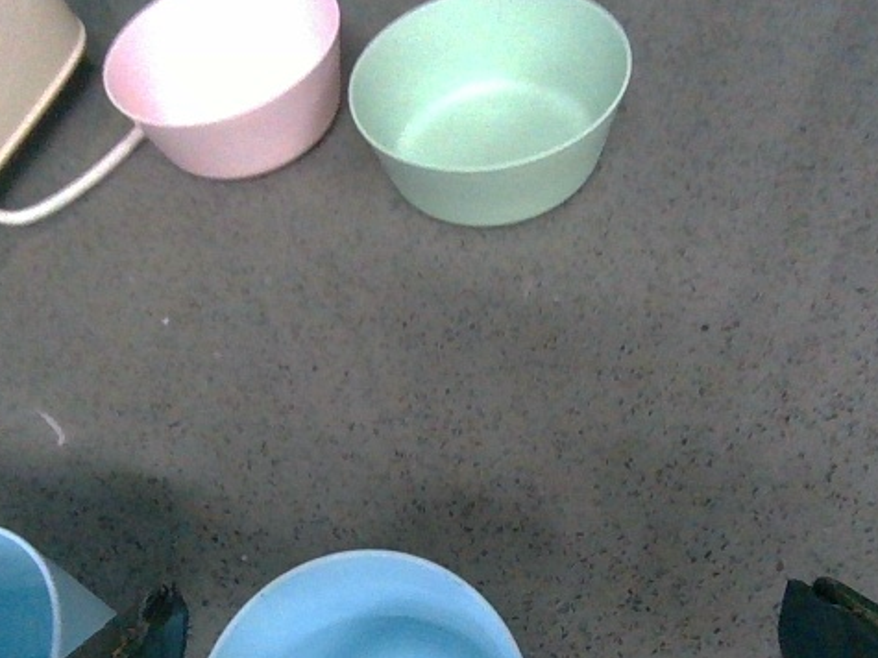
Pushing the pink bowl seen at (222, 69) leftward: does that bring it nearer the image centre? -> No
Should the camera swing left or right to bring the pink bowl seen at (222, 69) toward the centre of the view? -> Left
